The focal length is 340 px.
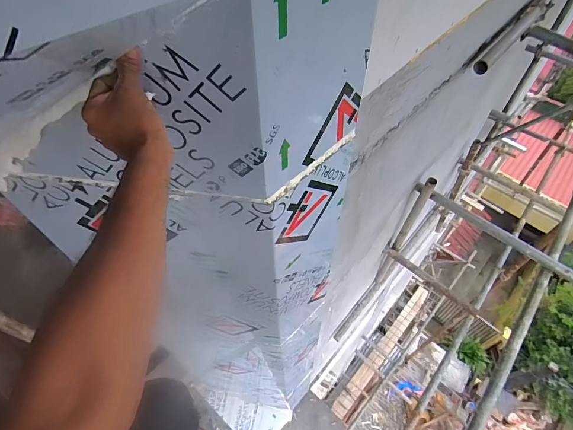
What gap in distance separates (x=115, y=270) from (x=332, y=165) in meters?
0.48

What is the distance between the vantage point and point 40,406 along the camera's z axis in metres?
0.21

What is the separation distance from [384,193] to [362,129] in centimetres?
58.2

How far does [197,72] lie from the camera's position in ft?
1.31

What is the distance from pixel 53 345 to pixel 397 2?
74.3 centimetres

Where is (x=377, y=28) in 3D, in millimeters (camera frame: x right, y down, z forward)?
(181, -370, 676)

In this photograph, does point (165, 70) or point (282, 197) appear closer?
point (165, 70)

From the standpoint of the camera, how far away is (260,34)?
36.0 centimetres

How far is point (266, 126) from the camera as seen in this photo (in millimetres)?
454

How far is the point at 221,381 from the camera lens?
228.7 centimetres

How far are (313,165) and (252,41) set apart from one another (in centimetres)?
29.2

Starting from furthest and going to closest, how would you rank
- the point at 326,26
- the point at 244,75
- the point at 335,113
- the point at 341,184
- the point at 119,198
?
the point at 341,184, the point at 335,113, the point at 326,26, the point at 244,75, the point at 119,198

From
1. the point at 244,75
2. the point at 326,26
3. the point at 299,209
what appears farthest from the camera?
the point at 299,209

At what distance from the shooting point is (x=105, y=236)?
1.029 feet

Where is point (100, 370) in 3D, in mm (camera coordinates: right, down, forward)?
(-132, 111, 247)

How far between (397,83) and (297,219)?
17.22 inches

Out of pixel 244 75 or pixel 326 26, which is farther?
pixel 326 26

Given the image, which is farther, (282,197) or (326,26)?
(282,197)

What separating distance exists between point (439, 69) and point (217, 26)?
0.88 m

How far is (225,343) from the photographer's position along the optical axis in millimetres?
2216

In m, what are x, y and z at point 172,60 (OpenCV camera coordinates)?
(-0.126, -0.172, 0.393)

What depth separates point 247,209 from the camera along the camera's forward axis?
1.972 ft

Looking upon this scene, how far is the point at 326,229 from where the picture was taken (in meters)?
0.88
